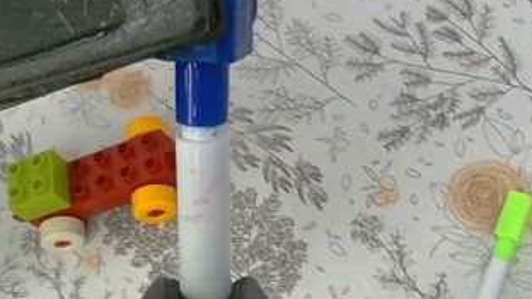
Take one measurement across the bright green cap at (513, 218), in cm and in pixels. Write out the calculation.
Physical size ≈ 3.2 cm
Edges: (499, 256), (523, 194)
Apparent size = √((523 - 499)² + (256 - 194)²) = 66 px
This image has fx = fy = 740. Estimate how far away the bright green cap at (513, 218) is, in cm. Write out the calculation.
Depth = focal length × physical size / apparent size = 740 × 3.2 / 66 = 35.9 cm
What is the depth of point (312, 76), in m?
0.445
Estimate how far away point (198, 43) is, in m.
0.111
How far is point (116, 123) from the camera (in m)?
0.491
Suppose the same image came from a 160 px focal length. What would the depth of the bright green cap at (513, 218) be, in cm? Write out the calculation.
Depth = focal length × physical size / apparent size = 160 × 3.2 / 66 = 7.8 cm
